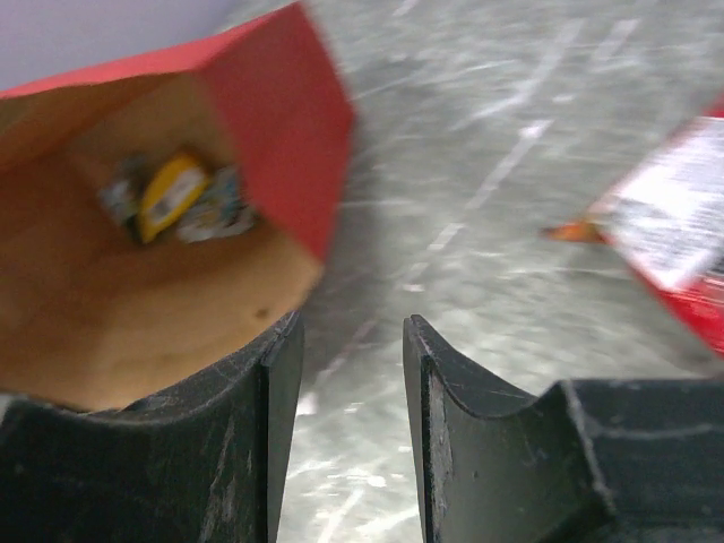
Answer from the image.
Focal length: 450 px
Query: Do we move right or left to line up with the pale blue-white packet located at (222,210)?
Result: Left
Query: What distance is the bag located at (113,317) from the robot's fingertips? Round it. Spell it out.
Result: Thirty-five centimetres
Query: What forward advance puts the fingertips level with the yellow packet located at (170,192)? Round it. Spell it out.
Result: Twenty-eight centimetres
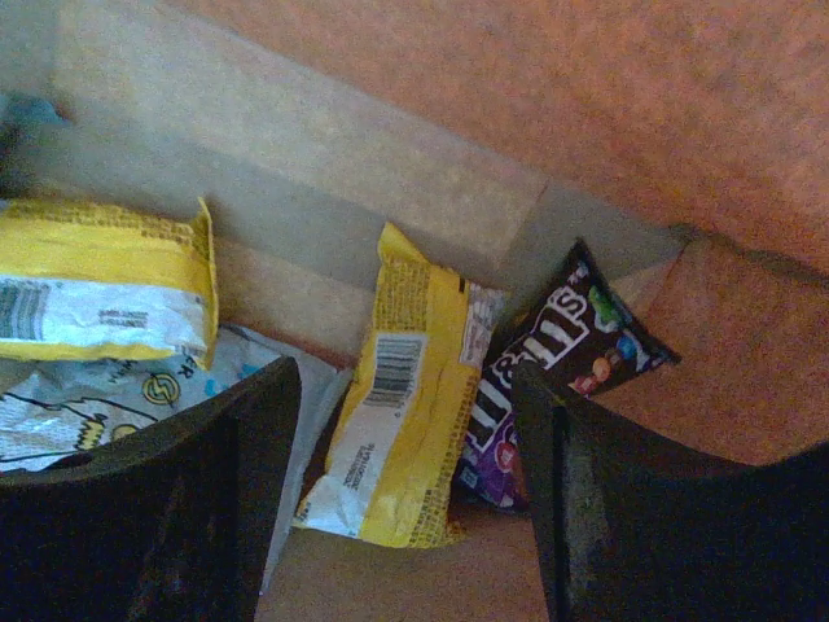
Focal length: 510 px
Query: Do we move right or left to line up with the pale blue-white packet located at (91,408)?
Result: Left
